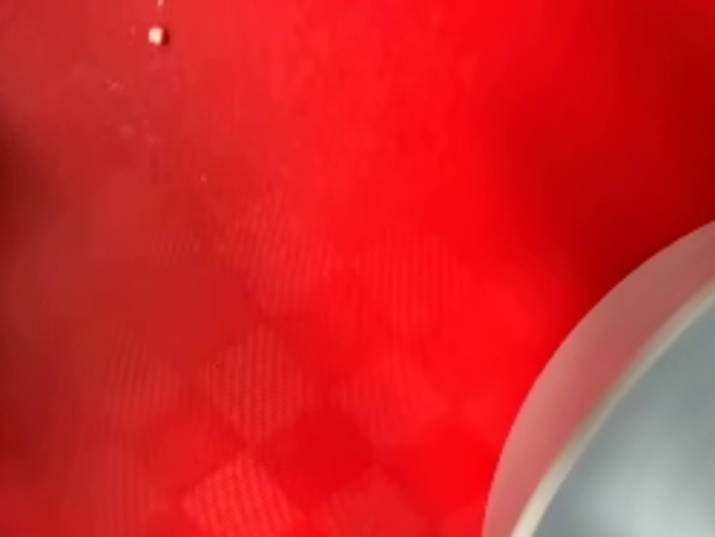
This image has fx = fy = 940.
What's the distance to the surface at (547, 348) from the camera position?
A) 20.8 centimetres
B) 4.5 centimetres
C) 7.5 centimetres
D) 12.5 centimetres
=> D
Can you tell how far the surface at (524, 50) is from the camera?
A) 4.2 centimetres
B) 8.4 centimetres
C) 11.8 centimetres
D) 5.9 centimetres
=> C
Find the depth of the surface at (12, 334).
A) 20.4 centimetres
B) 12.2 centimetres
C) 7.3 centimetres
=> B
Tell me the distance from the camera to the surface at (170, 426).
A) 12.5 centimetres
B) 18.1 centimetres
=> A
In the actual world, the surface at (354, 328) is how far from the surface at (547, 348)?
A) 2.6 centimetres
B) 1.5 centimetres
=> A
Tell me how far into the scene the surface at (354, 328) sits, measured from the camera.
A) 101.3 centimetres
B) 12.4 centimetres
C) 24.9 centimetres
D) 50.2 centimetres
=> B
Quick one: depth of the surface at (24, 202)?
A) 11.9 centimetres
B) 8.1 centimetres
=> A
